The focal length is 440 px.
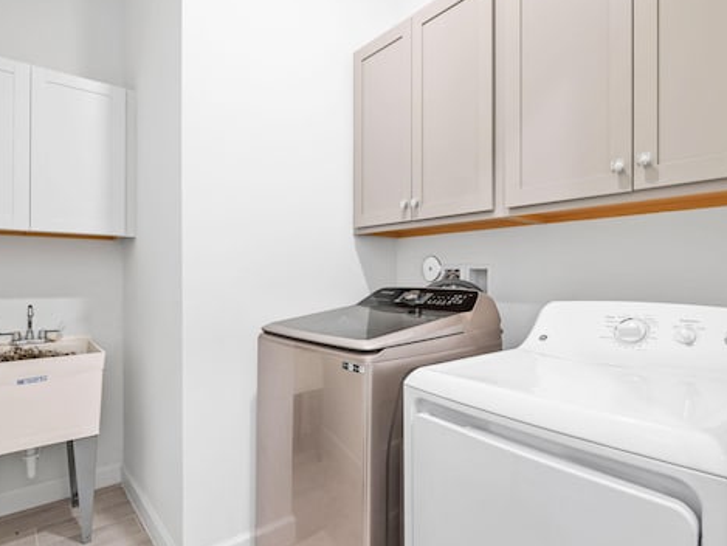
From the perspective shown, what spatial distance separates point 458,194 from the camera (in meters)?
1.63

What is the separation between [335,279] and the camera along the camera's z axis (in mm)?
2092

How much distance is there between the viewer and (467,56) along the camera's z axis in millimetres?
1569

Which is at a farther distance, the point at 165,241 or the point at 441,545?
the point at 165,241

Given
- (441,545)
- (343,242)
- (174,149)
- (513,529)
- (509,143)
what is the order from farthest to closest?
(343,242) > (174,149) > (509,143) > (441,545) > (513,529)

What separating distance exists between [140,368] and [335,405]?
1314 mm

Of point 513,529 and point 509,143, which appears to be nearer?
point 513,529

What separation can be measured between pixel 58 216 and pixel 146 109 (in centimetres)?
66

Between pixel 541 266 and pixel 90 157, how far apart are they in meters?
2.16

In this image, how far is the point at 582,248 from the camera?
1.59 m

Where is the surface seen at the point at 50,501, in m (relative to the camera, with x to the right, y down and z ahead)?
(-1.58, 1.15, 2.33)

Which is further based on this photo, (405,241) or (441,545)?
(405,241)

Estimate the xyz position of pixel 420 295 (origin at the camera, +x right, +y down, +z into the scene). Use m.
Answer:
(0.23, 0.09, 1.73)

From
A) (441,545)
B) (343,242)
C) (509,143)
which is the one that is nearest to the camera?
(441,545)

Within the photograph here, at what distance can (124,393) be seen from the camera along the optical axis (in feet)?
8.17

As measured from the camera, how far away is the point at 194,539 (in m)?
1.70

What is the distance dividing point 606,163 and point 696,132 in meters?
0.21

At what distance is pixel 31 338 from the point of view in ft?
7.16

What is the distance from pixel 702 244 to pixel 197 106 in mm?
1773

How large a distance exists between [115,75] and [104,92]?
0.33 metres

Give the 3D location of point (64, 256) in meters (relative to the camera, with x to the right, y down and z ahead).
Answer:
(-1.57, -0.09, 2.37)

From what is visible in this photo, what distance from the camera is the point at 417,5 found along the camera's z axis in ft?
7.24

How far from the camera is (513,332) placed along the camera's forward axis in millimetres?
1807
